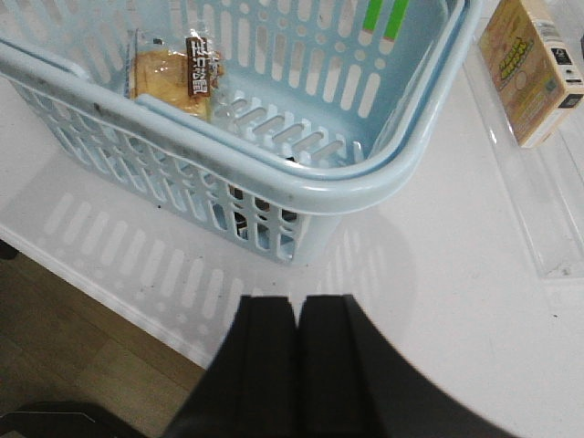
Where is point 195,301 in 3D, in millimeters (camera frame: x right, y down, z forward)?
(-77, 77, 370)

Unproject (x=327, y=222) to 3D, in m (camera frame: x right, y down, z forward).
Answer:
(0.025, 0.009, 0.289)

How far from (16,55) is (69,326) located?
39.78 inches

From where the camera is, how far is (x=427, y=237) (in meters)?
0.416

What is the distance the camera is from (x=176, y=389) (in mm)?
1046

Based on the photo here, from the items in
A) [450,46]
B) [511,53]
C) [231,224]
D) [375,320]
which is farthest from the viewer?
[511,53]

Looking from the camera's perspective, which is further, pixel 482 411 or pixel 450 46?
pixel 482 411

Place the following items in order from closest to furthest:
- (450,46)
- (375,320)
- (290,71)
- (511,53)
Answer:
(450,46) → (375,320) → (290,71) → (511,53)

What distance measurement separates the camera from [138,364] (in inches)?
42.00

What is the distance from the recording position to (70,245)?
38.5cm

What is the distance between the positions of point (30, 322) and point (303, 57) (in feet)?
3.335

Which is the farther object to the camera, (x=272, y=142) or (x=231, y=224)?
(x=272, y=142)

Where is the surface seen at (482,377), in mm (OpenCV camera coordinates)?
(153, 134, 359)

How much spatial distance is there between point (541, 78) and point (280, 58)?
0.249m

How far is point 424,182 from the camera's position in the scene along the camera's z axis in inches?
17.55

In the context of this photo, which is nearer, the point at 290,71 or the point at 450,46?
the point at 450,46

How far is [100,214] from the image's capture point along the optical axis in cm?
40.0

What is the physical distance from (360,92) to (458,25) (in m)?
0.142

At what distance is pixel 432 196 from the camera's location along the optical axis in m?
0.438

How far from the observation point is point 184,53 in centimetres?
41.8

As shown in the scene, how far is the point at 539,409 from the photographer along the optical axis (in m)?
0.350

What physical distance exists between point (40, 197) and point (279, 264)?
22.2cm

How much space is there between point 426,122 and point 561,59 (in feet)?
0.892
